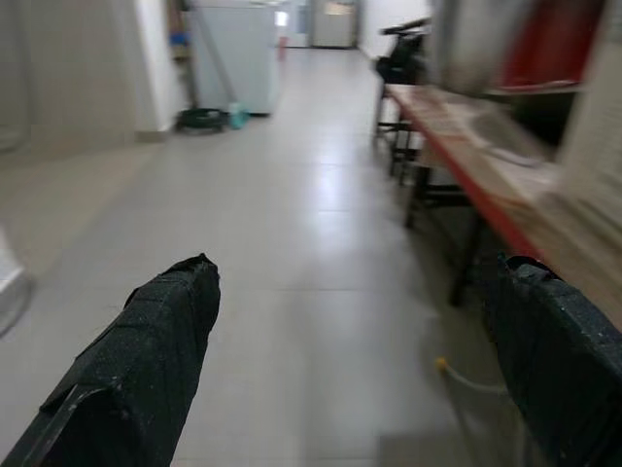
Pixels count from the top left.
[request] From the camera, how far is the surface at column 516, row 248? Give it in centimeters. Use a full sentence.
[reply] Measured from the camera, the surface at column 516, row 248 is 34.8cm away.
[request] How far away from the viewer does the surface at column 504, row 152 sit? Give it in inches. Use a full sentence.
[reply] In this image, the depth of the surface at column 504, row 152 is roughly 19.9in.
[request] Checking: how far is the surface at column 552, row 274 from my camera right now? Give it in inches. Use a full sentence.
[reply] The surface at column 552, row 274 appears at a camera distance of 3.2in.
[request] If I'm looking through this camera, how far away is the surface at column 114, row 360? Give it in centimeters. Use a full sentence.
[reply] In camera coordinates, the surface at column 114, row 360 has a depth of 6.2cm.
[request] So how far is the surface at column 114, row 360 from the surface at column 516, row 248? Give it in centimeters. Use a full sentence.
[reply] The 3D distance between the surface at column 114, row 360 and the surface at column 516, row 248 comes to 35.5cm.
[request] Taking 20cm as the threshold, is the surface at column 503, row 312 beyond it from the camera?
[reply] nope
